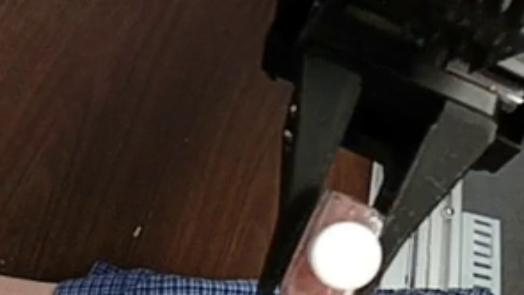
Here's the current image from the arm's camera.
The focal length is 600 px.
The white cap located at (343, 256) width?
1.9cm
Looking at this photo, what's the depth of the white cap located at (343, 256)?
14.8cm
